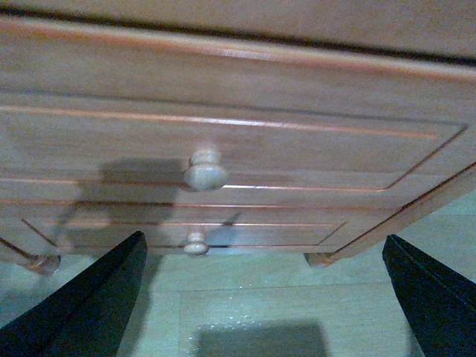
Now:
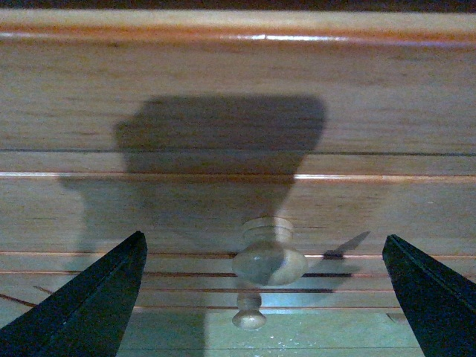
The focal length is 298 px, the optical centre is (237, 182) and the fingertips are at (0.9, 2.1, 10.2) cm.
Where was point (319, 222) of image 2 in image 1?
[235, 151]
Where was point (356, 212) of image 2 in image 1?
[258, 146]
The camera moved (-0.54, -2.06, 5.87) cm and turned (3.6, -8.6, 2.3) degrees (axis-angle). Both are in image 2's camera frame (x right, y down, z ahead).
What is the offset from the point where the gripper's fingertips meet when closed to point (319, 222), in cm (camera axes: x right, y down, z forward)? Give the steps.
In image 1: (235, 151)
Lens distortion: small
Without the rotation = (235, 151) rotated by (-3.6, 8.6, -2.3) degrees = (279, 169)
Parallax in y = 169 - 222 = -53 px
Pixels from centre = 169 - 182 = -13 px
Depth = (focal length × move down - pixels from centre × move ahead) / parallax = (298 × (-2.06) - (-13) × 5.87) / (-53) = (-613.88 - (-76.31)) / (-53) = -537.57 / (-53) = 10.1 cm
Right of the camera = (x - centre x) × depth / focal length = (319 - 237) × 10.1 / 298 = 2.8 cm
Down from the camera = (y - centre y) × depth / focal length = (222 - 182) × 10.1 / 298 = 1.4 cm
From the fingertips = (right, down, depth) - fingertips = (2.8, 1.4, 10.1) - (0.9, 2.1, 10.2) = (1.9, -0.7, -0.1) cm
Would closing now pinch that exact spot? yes
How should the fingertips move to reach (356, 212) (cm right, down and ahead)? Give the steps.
In image 1: (258, 146)
Lens distortion: small
Without the rotation = (258, 146) rotated by (-3.6, 8.6, -2.3) degrees = (302, 163)
Parallax in x = 302 - 356 = -54 px
Pixels from centre = 302 - 237 = 65 px
Depth = (focal length × move right - pixels from centre × move ahead) / parallax = (298 × (-0.54) - 65 × 5.87) / (-54) = (-160.92 - 381.55) / (-54) = -542.47 / (-54) = 10.0 cm
Right of the camera = (x - centre x) × depth / focal length = (356 - 237) × 10.0 / 298 = 4.0 cm
Down from the camera = (y - centre y) × depth / focal length = (212 - 182) × 10.0 / 298 = 1.0 cm
From the fingertips = (right, down, depth) - fingertips = (4.0, 1.0, 10.0) - (0.9, 2.1, 10.2) = (3.1, -1.1, -0.2) cm
Would closing now pinch that exact spot? maybe
